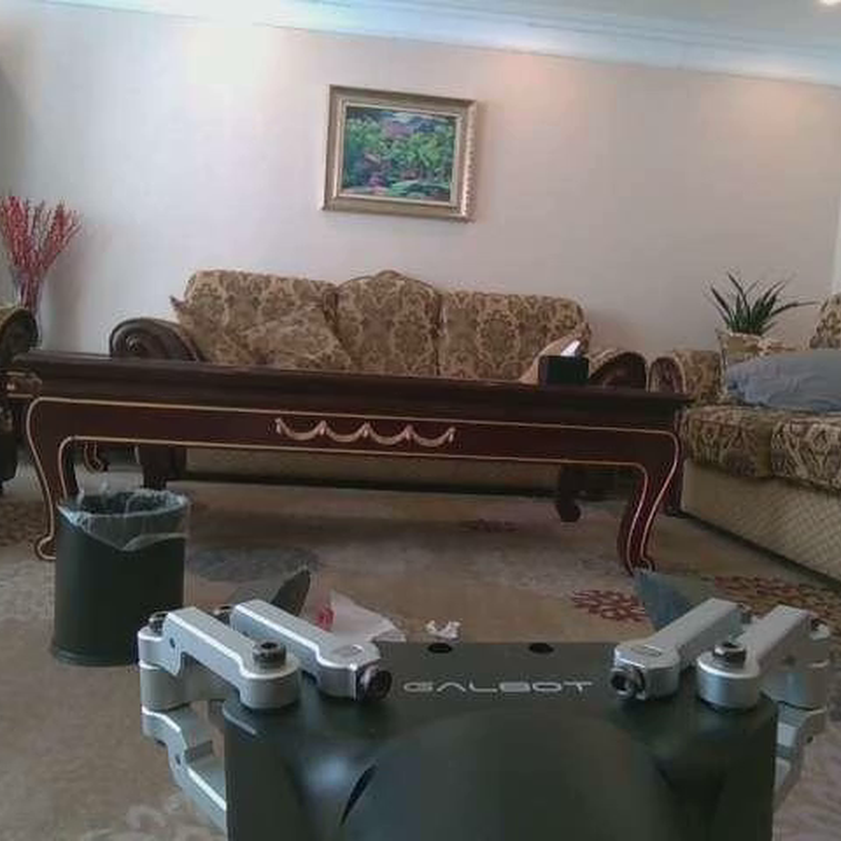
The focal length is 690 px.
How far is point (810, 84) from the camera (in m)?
3.926
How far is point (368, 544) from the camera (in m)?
2.065
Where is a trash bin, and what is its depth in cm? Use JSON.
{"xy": [120, 542], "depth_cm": 115.4}
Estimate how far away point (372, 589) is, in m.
1.651
